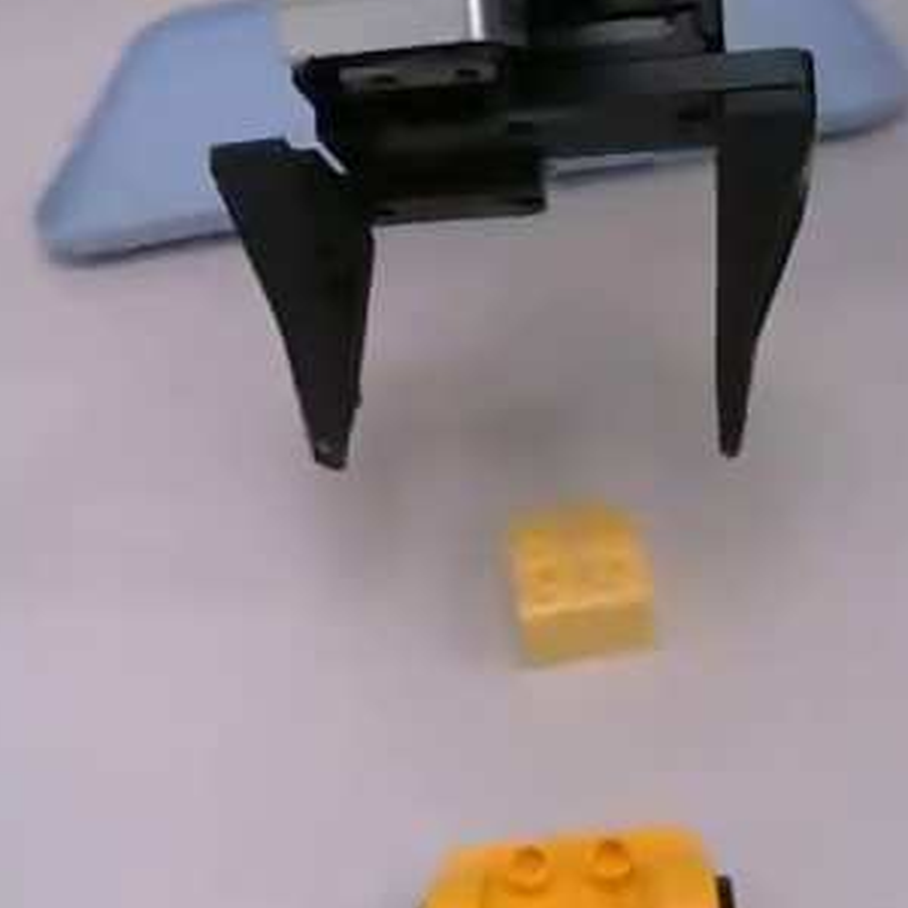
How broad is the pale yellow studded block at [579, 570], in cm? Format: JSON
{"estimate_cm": 3}
